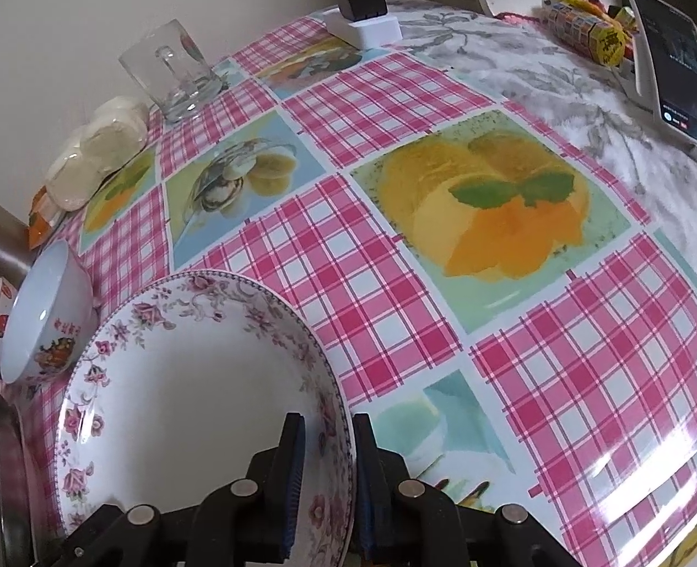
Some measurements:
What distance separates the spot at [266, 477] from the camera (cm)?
8 cm
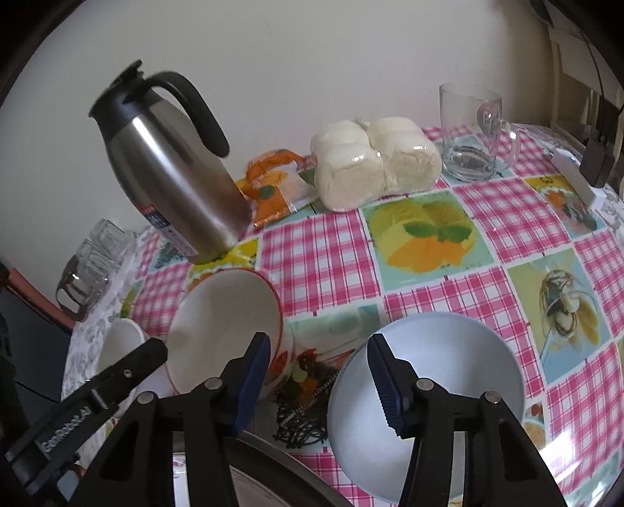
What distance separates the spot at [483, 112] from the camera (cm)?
16 cm
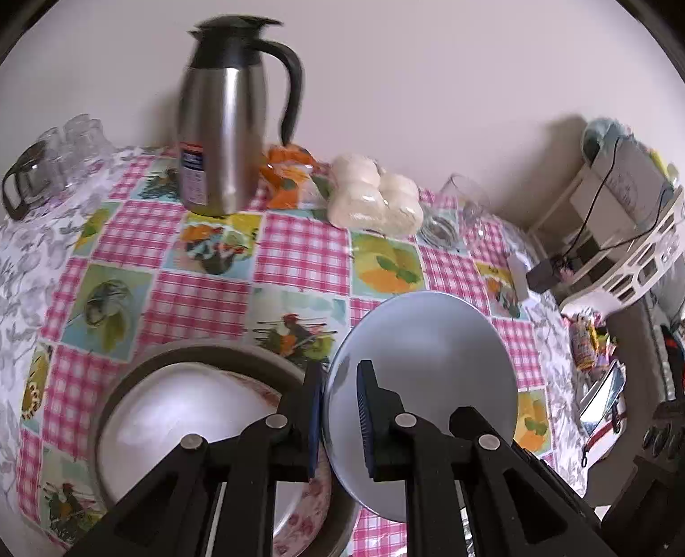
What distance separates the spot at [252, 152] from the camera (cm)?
32 cm
